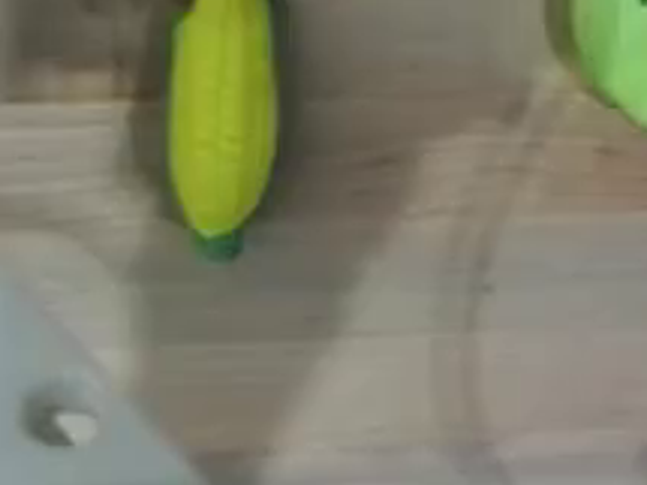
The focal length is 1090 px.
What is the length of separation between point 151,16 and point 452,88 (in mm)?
102

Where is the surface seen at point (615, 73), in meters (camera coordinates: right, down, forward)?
(0.089, -0.053, 0.349)

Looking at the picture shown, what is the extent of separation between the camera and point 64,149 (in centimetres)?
34.4

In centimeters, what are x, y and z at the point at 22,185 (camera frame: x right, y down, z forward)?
(-9.7, -1.8, 34.4)

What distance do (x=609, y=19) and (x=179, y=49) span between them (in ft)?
0.434

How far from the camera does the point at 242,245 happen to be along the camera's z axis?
0.365 metres

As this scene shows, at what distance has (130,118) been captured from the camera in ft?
1.135

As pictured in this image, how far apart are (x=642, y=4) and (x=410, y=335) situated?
5.18 inches

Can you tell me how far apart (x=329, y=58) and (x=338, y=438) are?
0.133 meters

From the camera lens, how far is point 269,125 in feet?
1.068

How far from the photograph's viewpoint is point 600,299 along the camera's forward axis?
0.397 meters

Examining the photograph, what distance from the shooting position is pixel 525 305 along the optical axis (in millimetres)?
392

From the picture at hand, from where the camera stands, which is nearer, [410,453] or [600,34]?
[600,34]

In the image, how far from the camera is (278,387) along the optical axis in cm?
38.1

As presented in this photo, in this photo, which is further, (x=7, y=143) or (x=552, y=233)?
(x=552, y=233)

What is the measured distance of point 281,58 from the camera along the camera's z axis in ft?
1.151

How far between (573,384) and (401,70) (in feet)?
0.427

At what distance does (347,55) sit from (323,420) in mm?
127

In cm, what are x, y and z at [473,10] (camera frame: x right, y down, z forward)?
(4.8, -7.5, 36.0)

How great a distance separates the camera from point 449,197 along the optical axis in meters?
0.375

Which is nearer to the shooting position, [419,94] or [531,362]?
[419,94]
